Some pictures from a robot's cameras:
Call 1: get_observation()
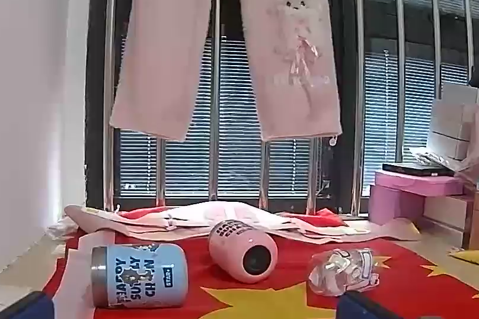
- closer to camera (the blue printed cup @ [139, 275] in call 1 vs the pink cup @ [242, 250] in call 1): blue printed cup
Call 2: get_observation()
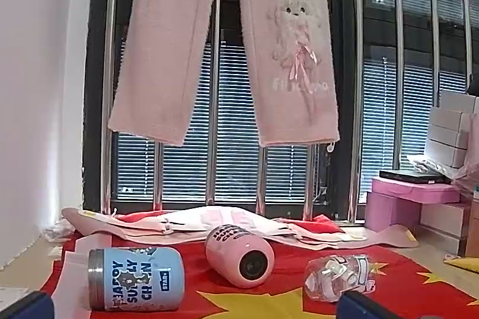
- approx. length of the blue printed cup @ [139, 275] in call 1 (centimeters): 11.3
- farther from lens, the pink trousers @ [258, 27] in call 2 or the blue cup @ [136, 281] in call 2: pink trousers
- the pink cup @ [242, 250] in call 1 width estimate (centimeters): 7.7
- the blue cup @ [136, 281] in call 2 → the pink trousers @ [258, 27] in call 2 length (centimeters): 70.9
